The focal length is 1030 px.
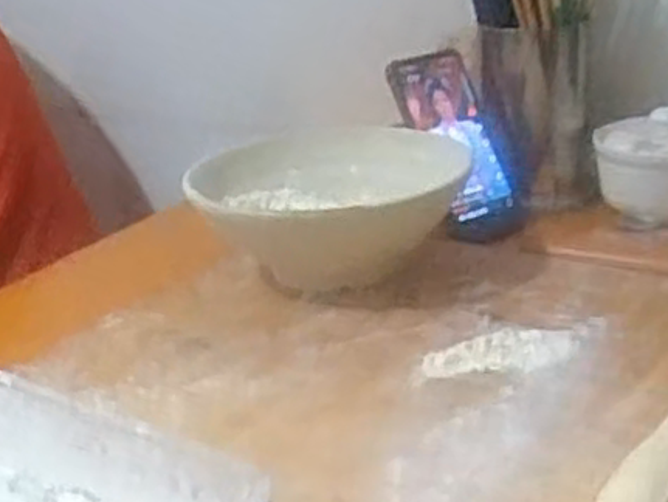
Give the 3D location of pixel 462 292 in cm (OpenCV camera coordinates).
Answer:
(9.5, 3.1, 76.7)

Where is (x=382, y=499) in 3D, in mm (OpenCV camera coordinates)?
(25, 128, 527)

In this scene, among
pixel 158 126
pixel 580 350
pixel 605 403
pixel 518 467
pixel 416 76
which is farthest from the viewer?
pixel 158 126

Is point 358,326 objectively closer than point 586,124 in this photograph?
Yes

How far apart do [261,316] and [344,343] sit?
0.078 metres

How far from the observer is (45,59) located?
1.538 meters

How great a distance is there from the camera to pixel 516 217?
94.2cm

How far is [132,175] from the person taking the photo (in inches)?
62.99

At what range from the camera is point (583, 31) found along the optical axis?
966 millimetres

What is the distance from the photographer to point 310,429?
0.598 m

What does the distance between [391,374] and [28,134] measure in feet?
2.248

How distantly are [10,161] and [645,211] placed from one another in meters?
0.695

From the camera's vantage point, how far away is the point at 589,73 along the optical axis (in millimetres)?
985

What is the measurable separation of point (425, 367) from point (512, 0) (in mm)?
417

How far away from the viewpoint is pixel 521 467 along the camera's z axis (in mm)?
545

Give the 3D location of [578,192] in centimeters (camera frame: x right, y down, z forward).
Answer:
(22.8, -5.4, 97.9)

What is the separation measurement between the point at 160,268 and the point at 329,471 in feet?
1.435

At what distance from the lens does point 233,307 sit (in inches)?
30.22

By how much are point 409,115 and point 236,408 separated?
1.343 ft

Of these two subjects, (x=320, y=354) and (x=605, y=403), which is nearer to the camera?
(x=605, y=403)

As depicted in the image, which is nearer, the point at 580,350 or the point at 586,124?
the point at 580,350

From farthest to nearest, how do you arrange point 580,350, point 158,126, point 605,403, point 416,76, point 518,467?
point 158,126
point 416,76
point 580,350
point 605,403
point 518,467

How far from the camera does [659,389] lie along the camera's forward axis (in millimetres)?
615
